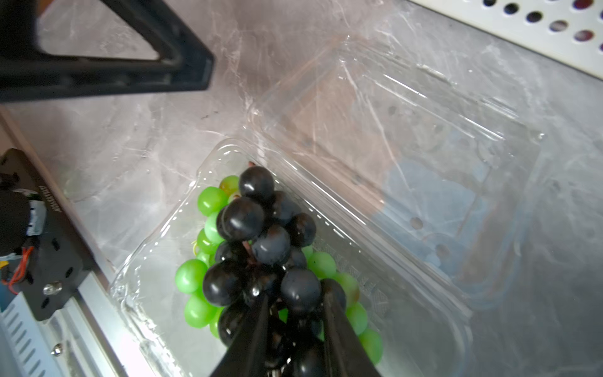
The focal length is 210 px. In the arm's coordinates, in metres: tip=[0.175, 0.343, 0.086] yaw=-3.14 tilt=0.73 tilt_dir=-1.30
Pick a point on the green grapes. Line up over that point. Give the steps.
Green grapes: at (189, 275)
Spot straight below the gripper: (296, 304)
Offset right in the image ≈ -0.081 m
Offset up in the image ≈ 0.004 m
Image right, in the arm's axes = (cos(yaw), sin(yaw)) = (cos(-3.14), sin(-3.14)) = (-1.000, -0.002)
Image up, in the arm's axes = (-sin(yaw), cos(yaw)) = (0.002, -1.000)
Move = offset right × image right + offset up × image up = -0.081 × (-1.000, -0.002) + 0.004 × (0.002, -1.000) = (0.081, -0.004) m
Goal = tip + move = (0.175, 0.343) + (0.081, -0.004) = (0.256, 0.339) m
Distance to move = √(0.081² + (-0.004)²) = 0.081 m
Lined up to begin with (within 0.02 m)? 0.081 ≥ 0.02, so no
